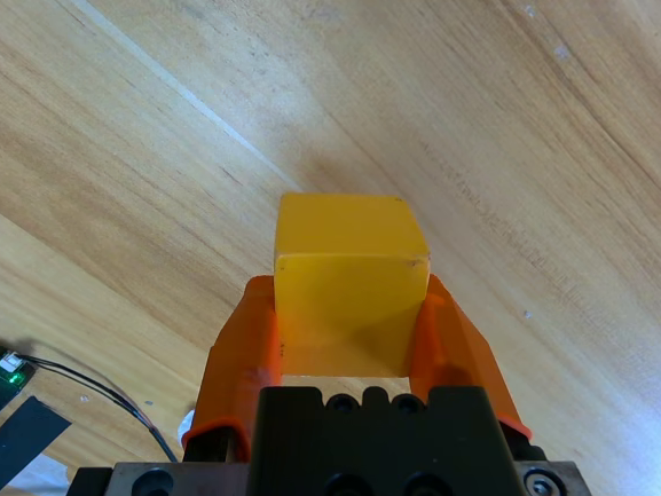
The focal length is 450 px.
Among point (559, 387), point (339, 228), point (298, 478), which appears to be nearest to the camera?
point (298, 478)

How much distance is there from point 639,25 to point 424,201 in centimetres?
9.4

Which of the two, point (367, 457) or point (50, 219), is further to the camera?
point (50, 219)

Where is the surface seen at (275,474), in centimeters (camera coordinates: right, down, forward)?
(-0.8, 3.4, 6.5)

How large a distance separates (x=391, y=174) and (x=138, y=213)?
4.09 inches

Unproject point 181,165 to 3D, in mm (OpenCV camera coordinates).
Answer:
(-58, -32, 175)

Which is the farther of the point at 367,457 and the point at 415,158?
the point at 415,158

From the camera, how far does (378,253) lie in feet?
0.379

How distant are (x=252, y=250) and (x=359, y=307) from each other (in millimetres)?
81

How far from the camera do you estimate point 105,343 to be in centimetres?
20.8

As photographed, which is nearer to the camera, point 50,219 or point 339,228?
point 339,228

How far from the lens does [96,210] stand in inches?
7.16

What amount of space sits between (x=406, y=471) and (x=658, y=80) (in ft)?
0.575

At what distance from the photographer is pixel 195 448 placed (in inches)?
3.32

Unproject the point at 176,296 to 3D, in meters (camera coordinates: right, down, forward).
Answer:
(-0.069, 0.022, 0.199)

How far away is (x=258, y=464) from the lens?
0.219 ft

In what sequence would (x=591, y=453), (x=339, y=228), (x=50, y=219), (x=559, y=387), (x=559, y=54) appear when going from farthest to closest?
(x=591, y=453), (x=559, y=387), (x=50, y=219), (x=559, y=54), (x=339, y=228)

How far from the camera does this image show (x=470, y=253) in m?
0.193

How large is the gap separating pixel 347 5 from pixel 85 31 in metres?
0.091

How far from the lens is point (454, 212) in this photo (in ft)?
0.609

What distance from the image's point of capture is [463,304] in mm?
204

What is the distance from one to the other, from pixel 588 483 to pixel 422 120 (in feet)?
0.771

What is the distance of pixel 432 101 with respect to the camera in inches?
6.60
